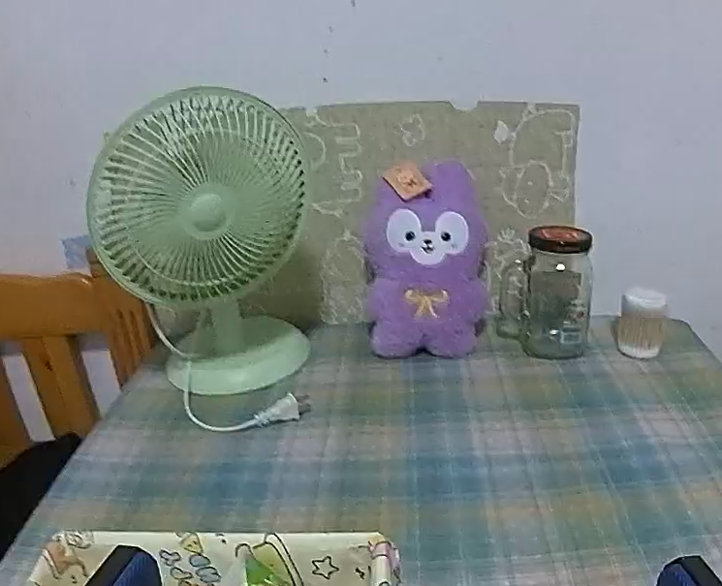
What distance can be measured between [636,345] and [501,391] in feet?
0.610

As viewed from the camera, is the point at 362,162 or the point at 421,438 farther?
the point at 362,162

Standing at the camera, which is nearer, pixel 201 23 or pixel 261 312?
pixel 201 23

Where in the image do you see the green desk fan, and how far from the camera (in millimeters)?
(200,231), 525 millimeters

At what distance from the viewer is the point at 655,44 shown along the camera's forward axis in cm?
62.9

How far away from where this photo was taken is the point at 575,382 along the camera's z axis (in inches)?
23.76

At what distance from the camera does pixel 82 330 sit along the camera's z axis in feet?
2.564

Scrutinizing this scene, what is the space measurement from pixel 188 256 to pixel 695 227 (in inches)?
24.54

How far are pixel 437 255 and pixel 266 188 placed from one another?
0.679 feet

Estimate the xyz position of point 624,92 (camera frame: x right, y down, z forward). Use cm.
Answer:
(31.5, -25.7, 65.5)

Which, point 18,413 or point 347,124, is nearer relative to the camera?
point 347,124

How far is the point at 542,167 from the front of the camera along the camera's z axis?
69.9 cm

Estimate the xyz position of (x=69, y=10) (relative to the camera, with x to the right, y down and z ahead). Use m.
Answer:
(-0.381, -0.382, 0.652)

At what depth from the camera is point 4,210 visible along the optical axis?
74.9 cm

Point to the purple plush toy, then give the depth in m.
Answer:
(422, 261), 0.651 m

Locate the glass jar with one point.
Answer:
(558, 296)

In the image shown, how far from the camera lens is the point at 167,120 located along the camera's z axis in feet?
1.634

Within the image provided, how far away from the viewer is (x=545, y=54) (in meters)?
0.650

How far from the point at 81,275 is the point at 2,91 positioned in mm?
295

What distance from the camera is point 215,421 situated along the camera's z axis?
0.577m

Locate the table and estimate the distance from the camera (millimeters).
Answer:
(493, 478), 465 millimeters
